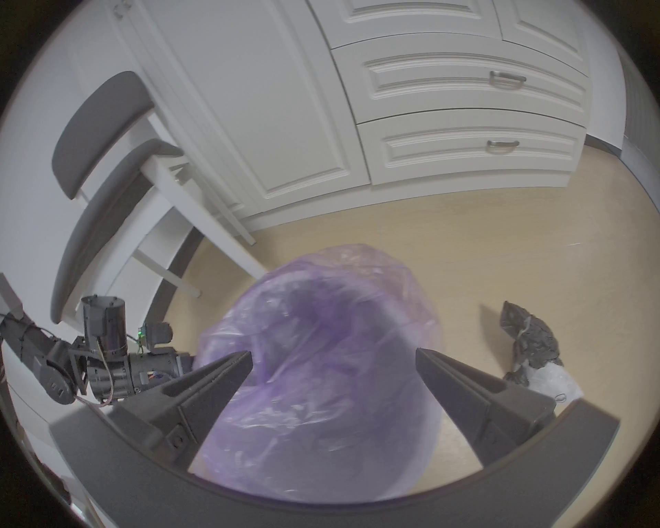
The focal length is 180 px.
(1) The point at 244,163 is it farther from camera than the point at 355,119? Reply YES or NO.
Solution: YES
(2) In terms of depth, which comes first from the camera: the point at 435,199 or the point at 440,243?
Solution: I'd say the point at 440,243.
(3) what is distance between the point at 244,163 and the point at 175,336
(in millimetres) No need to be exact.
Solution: That's roughly 718 millimeters.
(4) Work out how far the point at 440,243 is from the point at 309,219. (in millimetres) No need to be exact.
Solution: Somewhere around 446 millimeters.
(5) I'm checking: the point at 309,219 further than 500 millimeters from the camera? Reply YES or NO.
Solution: YES
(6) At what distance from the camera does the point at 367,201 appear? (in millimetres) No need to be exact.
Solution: 568 millimeters or so.
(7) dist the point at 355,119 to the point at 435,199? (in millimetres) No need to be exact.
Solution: Straight line: 337 millimeters.
